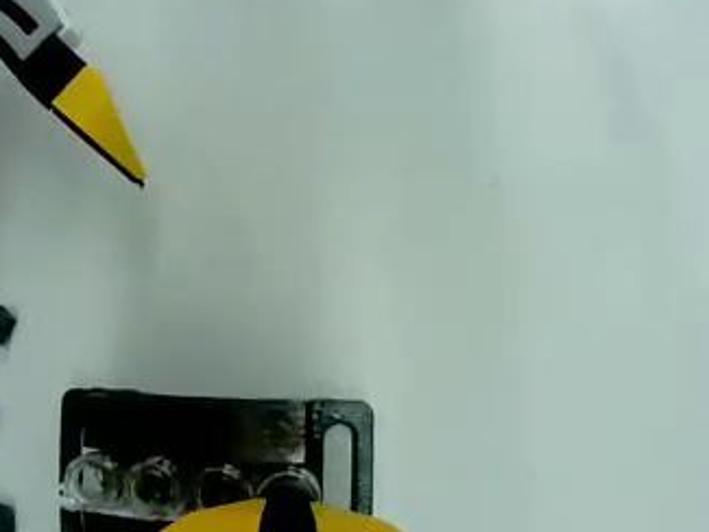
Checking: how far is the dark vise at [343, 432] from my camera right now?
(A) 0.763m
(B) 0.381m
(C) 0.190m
(C) 0.190m
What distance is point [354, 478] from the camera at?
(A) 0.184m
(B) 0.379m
(A) 0.184m
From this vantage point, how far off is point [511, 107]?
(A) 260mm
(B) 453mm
(A) 260mm
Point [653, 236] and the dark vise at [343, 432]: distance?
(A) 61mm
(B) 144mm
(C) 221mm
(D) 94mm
(C) 221mm
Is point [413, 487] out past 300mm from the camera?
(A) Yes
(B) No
(B) No
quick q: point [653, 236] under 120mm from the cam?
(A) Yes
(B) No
(B) No
